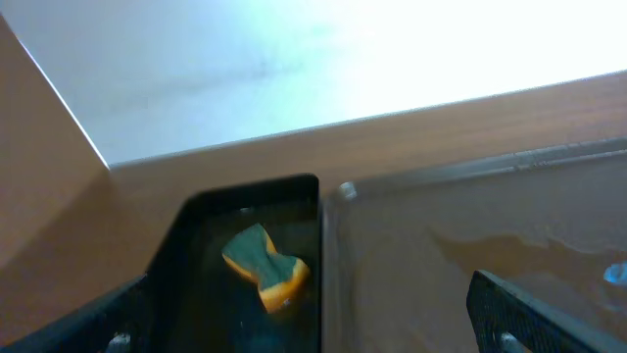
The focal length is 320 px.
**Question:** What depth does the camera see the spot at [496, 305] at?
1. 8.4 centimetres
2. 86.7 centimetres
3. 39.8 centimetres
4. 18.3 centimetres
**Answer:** 1

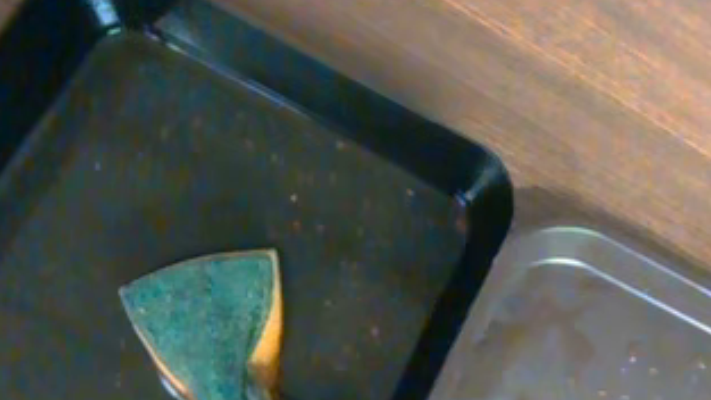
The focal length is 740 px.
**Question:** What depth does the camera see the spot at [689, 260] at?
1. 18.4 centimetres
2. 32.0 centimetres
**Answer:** 2

